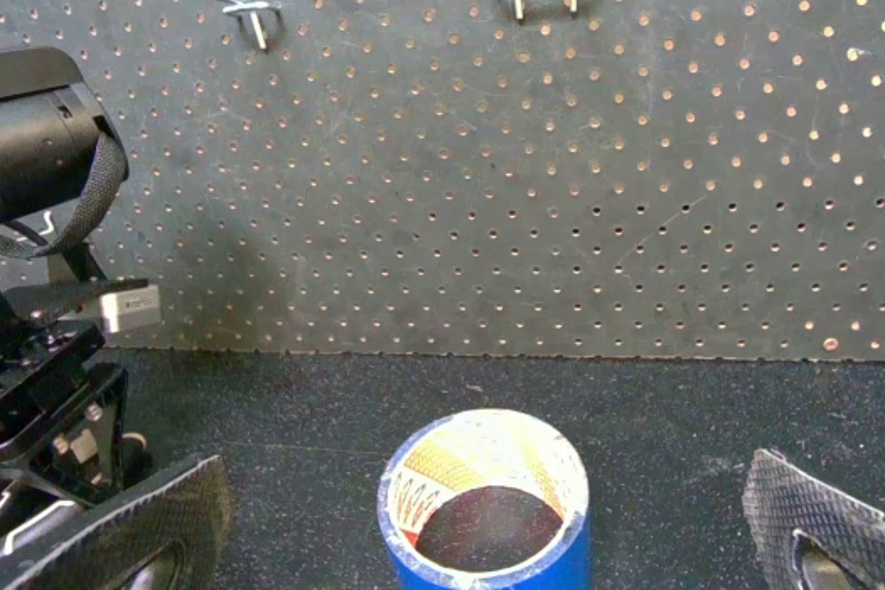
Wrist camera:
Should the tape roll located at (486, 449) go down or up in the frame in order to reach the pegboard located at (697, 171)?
up
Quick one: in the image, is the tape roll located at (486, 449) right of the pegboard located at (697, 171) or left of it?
left
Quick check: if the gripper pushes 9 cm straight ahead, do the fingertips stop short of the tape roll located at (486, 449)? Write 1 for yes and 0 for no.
1
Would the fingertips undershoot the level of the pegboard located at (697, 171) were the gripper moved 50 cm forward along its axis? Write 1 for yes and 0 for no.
0
